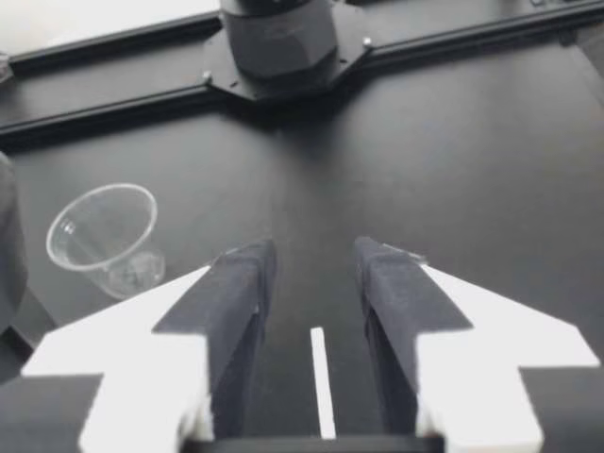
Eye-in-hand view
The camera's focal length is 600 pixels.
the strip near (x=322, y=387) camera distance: 17.2 inches
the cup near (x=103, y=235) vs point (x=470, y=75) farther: point (x=470, y=75)
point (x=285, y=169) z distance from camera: 23.1 inches
